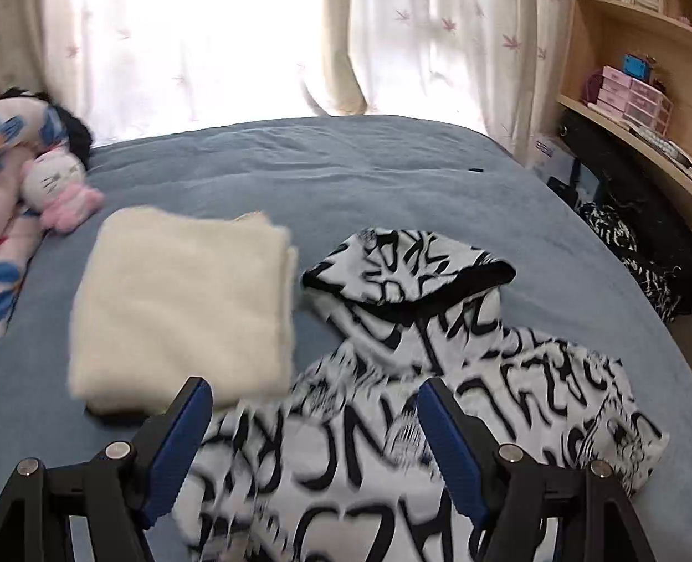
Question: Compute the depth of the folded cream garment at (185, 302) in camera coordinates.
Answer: about 37.2 cm

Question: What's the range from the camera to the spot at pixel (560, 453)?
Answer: about 31.9 cm

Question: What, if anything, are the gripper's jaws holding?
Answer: Nothing

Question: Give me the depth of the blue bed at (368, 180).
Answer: about 75.9 cm

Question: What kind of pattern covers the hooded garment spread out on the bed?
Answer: Black letters on white

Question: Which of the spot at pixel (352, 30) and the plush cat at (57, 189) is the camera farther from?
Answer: the spot at pixel (352, 30)

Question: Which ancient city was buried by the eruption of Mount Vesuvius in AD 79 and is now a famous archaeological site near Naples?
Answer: The city was Pompeii.

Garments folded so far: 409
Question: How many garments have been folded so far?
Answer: 409 garments have been folded so far.

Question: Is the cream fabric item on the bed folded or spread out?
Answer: The cream fabric item is folded.

